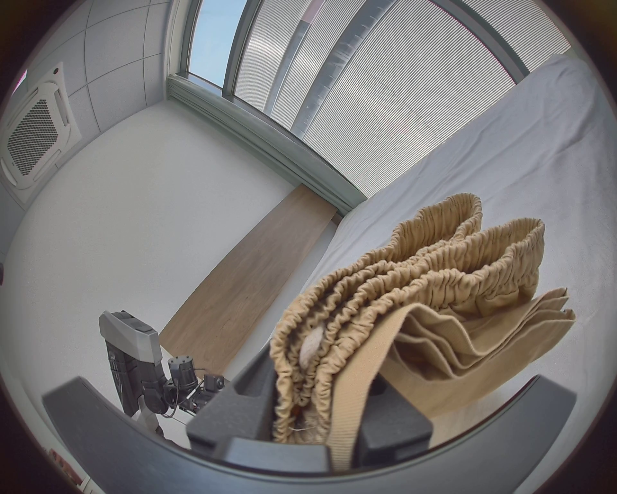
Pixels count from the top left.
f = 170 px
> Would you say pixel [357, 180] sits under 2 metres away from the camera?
yes
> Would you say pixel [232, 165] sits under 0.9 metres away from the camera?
no
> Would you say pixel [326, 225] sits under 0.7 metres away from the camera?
no
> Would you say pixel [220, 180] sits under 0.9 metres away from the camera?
no
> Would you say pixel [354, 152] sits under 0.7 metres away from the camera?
no
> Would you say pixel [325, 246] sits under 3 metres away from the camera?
yes
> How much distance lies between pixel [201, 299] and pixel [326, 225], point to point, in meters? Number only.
1.0
